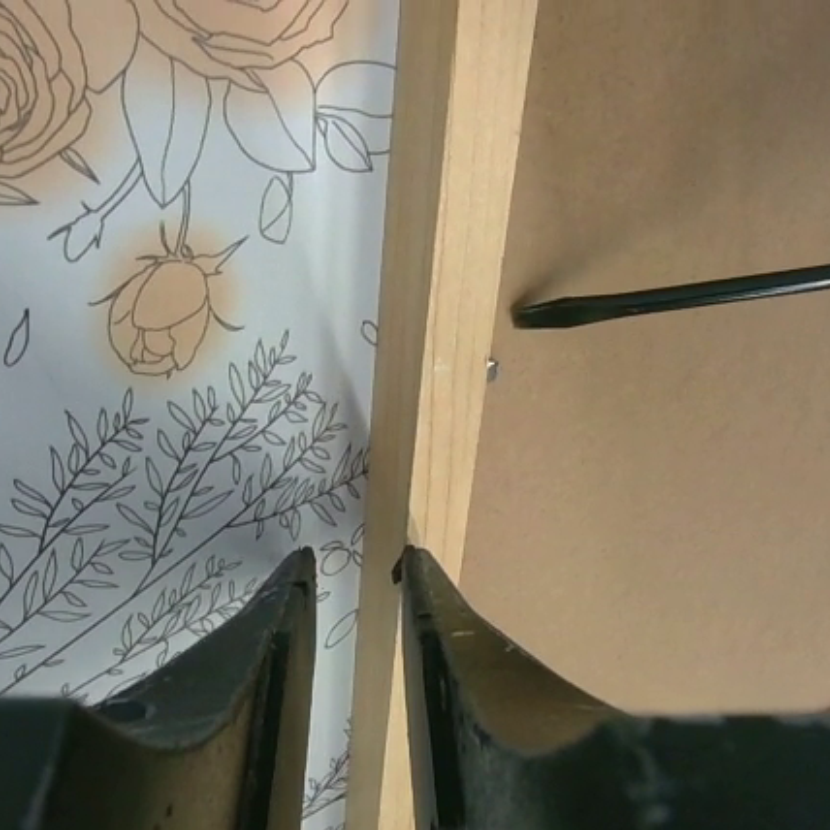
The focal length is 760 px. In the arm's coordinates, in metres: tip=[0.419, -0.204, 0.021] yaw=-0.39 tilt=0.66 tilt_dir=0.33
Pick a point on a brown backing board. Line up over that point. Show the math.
Brown backing board: at (724, 505)
Spot straight below the gripper: (330, 543)
Gap right in the picture ~ 0.128 m
Gap up in the picture ~ -0.024 m (as if seen from straight overhead; perspective puts the point's pixel above the landing spot)
Picture right, in the arm's axes = (cos(yaw), sin(yaw)) = (cos(-0.39), sin(-0.39)) = (0.925, -0.380)
Picture up, in the arm's axes = (-sin(yaw), cos(yaw)) = (0.380, 0.925)
Move = gap right * picture right + gap up * picture up = 0.128 * (0.925, -0.380) + (-0.024) * (0.380, 0.925) = (0.109, -0.071) m
New position = tip + move = (0.419, -0.204) + (0.109, -0.071) = (0.528, -0.275) m
Distance to move = sqrt(0.109**2 + (-0.071)**2) = 0.130 m
Lined up before moving (within 0.02 m)? 0.130 >= 0.02, so no
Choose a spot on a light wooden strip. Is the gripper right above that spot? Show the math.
Light wooden strip: at (464, 49)
Spot straight below the gripper: (330, 543)
Gap right in the picture ~ 0.016 m
Gap up in the picture ~ 0.090 m
Picture right, in the arm's axes = (cos(yaw), sin(yaw)) = (cos(-0.39), sin(-0.39)) = (0.925, -0.380)
Picture up, in the arm's axes = (-sin(yaw), cos(yaw)) = (0.380, 0.925)
Move = gap right * picture right + gap up * picture up = 0.016 * (0.925, -0.380) + 0.090 * (0.380, 0.925) = (0.049, 0.077) m
New position = tip + move = (0.419, -0.204) + (0.049, 0.077) = (0.468, -0.127) m
Distance to move = sqrt(0.049**2 + 0.077**2) = 0.091 m
Lined up (within 0.02 m)? 0.091 >= 0.02, so no
